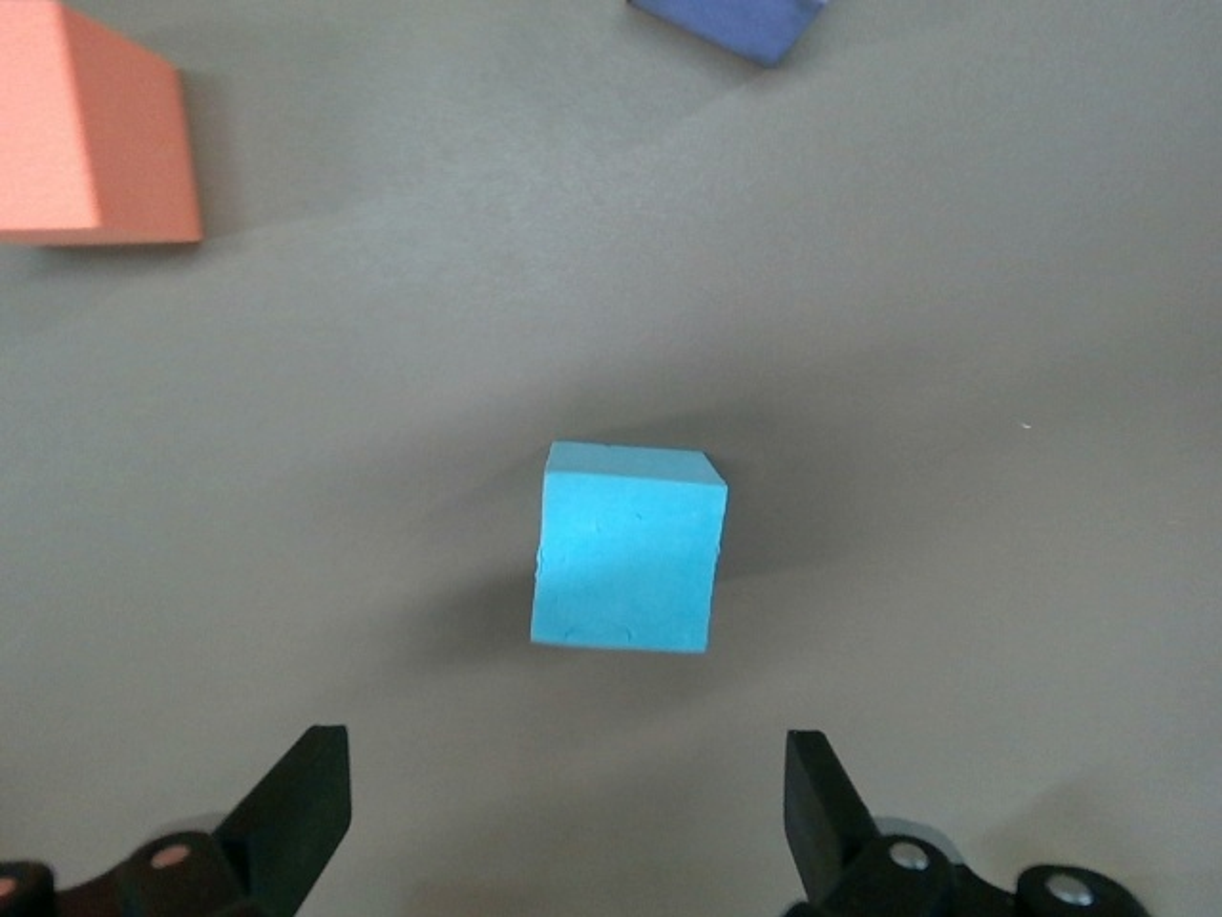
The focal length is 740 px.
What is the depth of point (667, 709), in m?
0.325
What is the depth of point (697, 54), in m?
0.268
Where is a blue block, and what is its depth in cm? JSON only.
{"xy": [634, 514], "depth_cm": 24.3}
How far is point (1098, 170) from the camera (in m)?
0.285
